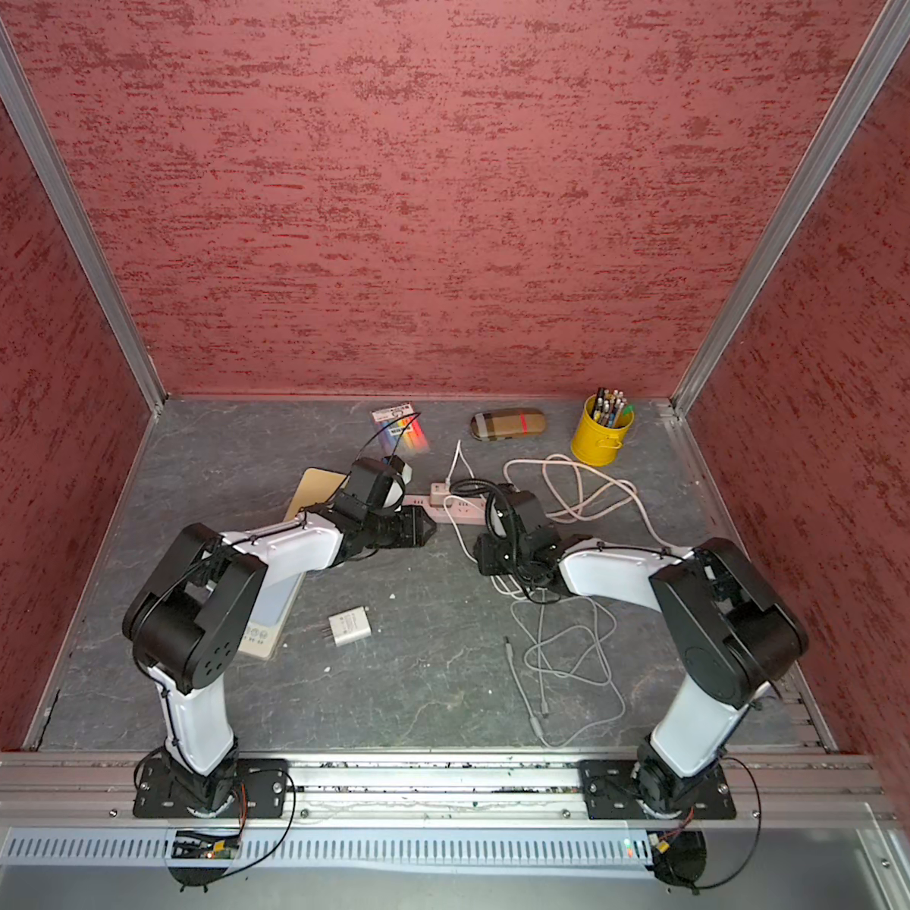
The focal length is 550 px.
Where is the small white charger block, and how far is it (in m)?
(350, 625), 0.882 m
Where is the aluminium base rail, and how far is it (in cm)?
(73, 835), 99.3 cm
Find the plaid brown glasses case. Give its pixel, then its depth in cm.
(484, 425), 114.3 cm
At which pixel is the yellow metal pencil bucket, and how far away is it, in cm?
(594, 443), 107.0 cm
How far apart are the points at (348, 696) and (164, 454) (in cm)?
62.8
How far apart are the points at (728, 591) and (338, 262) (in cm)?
79.3
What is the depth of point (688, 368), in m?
1.202
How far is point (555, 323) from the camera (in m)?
1.102
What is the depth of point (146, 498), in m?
1.069
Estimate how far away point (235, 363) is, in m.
1.194
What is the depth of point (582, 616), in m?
0.921
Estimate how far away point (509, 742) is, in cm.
79.6
